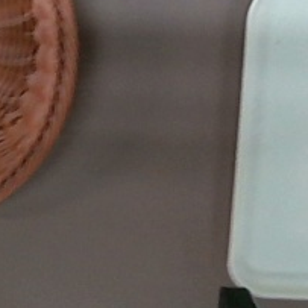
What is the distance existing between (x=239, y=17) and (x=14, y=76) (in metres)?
0.175

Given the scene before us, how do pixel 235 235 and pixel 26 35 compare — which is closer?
pixel 26 35

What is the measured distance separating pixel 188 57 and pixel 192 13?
33 mm

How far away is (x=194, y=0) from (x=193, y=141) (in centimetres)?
11.1

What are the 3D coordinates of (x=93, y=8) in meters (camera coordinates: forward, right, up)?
(0.433, -0.046, 0.110)

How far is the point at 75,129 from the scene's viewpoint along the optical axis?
1.541 feet

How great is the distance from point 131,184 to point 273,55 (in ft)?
0.500

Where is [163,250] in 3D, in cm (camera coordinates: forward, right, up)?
(51.2, 0.6, -8.2)

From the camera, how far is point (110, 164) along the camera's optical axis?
482 millimetres

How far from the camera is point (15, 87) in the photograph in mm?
442

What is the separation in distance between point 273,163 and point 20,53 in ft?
0.709

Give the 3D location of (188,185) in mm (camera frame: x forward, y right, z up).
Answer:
(488, 27, -25)

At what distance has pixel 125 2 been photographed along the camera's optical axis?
1.418ft

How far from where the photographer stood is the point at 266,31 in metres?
0.439

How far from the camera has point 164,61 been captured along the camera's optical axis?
1.475 feet

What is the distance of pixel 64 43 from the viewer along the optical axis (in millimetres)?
385

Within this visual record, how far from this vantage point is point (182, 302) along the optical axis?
0.531 meters

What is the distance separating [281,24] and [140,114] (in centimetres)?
12.6

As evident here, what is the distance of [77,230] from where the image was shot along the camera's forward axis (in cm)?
50.4

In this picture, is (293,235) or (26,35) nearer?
(26,35)
